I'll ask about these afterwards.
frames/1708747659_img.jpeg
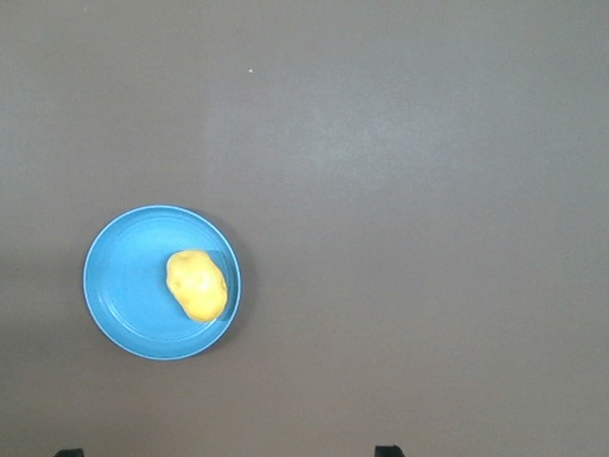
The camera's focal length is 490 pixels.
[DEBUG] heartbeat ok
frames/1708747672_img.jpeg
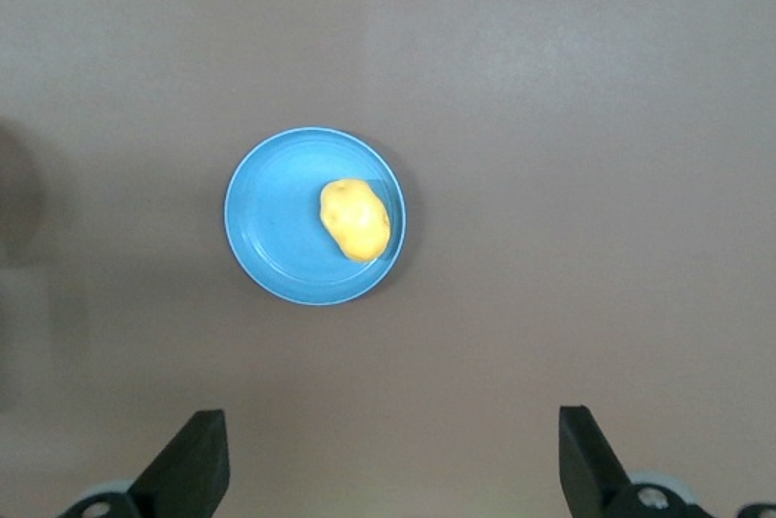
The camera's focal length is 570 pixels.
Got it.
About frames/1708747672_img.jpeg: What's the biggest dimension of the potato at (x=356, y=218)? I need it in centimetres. 9
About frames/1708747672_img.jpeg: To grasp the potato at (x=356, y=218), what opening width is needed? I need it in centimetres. 6
